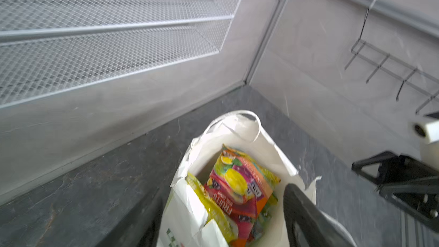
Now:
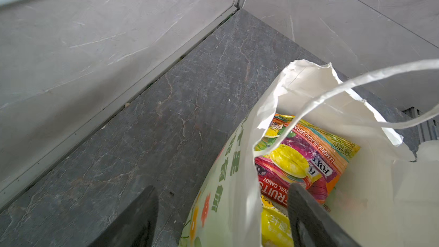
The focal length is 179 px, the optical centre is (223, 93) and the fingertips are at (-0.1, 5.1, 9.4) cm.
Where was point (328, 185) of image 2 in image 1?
[257, 203]
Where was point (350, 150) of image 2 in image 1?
[274, 181]
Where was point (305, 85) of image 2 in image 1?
[247, 132]
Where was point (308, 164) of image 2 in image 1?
[247, 186]
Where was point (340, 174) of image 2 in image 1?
[266, 197]
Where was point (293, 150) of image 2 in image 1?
[239, 175]
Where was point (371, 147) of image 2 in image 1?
[286, 180]
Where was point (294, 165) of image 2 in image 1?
[238, 185]
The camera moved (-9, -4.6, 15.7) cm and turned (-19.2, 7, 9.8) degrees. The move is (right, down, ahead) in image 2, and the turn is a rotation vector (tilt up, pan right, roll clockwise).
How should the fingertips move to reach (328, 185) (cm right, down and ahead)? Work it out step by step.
Match in image 1: (257, 203)
Lens distortion: small
With the camera's turn undone = (257, 203) rotated by (19.2, -7, -9.8) degrees = (243, 127)
Parallax in x = 243 - 328 = -85 px
Pixels from centre = 243 - 223 = 20 px
Depth = (focal length * move right - pixels from centre * move ahead) / parallax = (179 * (-9) - 20 * 15.7) / (-85) = (-1611 - 314) / (-85) = -1925 / (-85) = 22.6 cm
Right of the camera ≈ 13.2 cm
Down from the camera ≈ 10.8 cm
Offset = (right, down, depth) - fingertips = (13.2, 10.8, 22.6) - (-0.1, 5.1, 9.4) = (13.3, 5.7, 13.2) cm
Would closing now pinch that exact spot? no
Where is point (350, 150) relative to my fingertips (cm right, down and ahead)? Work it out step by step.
Match in image 1: (274, 181)
Lens distortion: small
With the camera's turn undone = (274, 181) rotated by (19.2, -7, -9.8) degrees = (255, 107)
Parallax in x = 255 - 350 = -95 px
Pixels from centre = 255 - 223 = 32 px
Depth = (focal length * move right - pixels from centre * move ahead) / parallax = (179 * (-9) - 32 * 15.7) / (-95) = (-1611 - 502.4) / (-95) = -2113.4 / (-95) = 22.2 cm
Right of the camera ≈ 15.7 cm
Down from the camera ≈ 6.6 cm
Offset = (right, down, depth) - fingertips = (15.7, 6.6, 22.2) - (-0.1, 5.1, 9.4) = (15.8, 1.5, 12.8) cm
Would closing now pinch that exact spot? no
